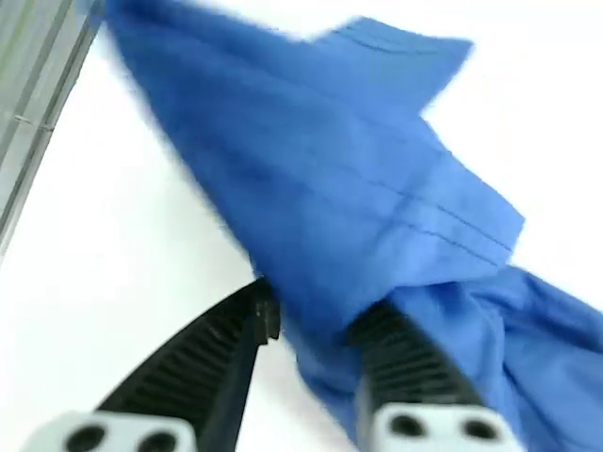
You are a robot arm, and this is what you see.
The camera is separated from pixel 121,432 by 0.072 m.
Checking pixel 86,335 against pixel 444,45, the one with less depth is pixel 444,45.
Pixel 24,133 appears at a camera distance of 0.319 m.
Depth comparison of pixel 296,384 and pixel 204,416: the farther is pixel 296,384.
